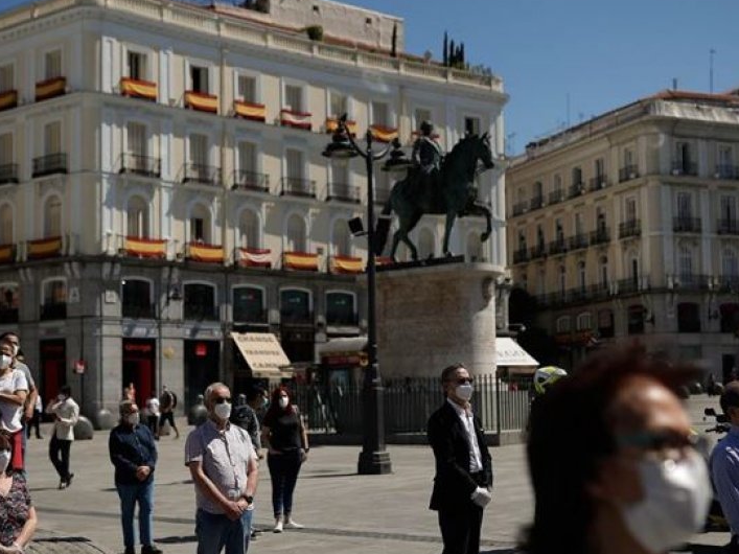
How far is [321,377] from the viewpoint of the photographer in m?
43.7

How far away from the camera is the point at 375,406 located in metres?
21.3

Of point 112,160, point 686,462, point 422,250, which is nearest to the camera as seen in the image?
point 686,462

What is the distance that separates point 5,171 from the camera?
178ft

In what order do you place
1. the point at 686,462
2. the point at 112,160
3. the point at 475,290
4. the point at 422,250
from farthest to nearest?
1. the point at 422,250
2. the point at 112,160
3. the point at 475,290
4. the point at 686,462

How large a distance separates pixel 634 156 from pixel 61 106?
113 ft

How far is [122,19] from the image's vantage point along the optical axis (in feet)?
171

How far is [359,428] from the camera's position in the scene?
99.5 ft

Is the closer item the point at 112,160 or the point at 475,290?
the point at 475,290

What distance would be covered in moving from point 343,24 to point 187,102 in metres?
16.2

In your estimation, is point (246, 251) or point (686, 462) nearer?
point (686, 462)

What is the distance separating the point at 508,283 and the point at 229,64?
19256 millimetres

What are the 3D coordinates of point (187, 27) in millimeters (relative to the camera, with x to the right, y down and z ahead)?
(-7782, -10668, 54546)

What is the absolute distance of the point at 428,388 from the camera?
26.9 metres

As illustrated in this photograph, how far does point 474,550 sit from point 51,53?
1901 inches

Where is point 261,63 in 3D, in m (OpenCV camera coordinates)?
(-4.86, -9.65, 57.51)

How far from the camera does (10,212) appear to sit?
54041mm

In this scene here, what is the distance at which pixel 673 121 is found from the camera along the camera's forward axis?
71602mm

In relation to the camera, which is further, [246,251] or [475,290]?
[246,251]

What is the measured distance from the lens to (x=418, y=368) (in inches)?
1080

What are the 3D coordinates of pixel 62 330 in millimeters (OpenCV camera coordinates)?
(-12152, 2128, 50595)

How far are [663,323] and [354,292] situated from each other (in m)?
20.4

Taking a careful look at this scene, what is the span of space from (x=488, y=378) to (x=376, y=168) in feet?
116
